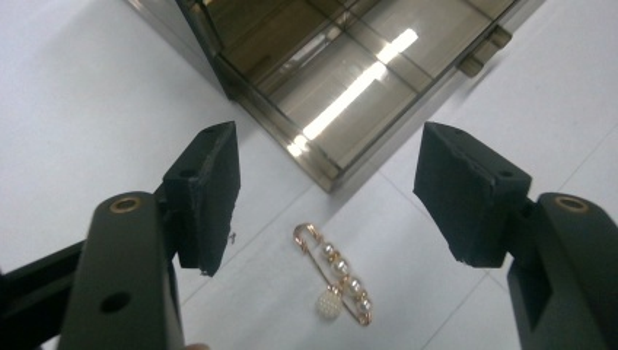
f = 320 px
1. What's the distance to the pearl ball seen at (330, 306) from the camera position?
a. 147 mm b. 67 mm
a
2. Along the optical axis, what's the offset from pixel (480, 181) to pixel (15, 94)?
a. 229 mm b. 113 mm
b
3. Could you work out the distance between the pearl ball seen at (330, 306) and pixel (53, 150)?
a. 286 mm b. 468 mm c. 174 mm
c
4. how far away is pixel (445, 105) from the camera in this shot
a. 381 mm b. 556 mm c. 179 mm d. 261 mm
c
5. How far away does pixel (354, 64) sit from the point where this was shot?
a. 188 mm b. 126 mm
a
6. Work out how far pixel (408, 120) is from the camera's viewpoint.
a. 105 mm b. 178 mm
b
